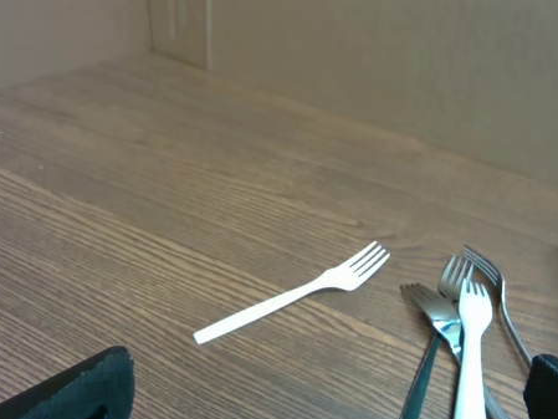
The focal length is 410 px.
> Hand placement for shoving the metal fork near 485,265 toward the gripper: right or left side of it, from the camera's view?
Right.
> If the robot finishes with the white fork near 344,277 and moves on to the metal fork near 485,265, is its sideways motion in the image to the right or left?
Right.
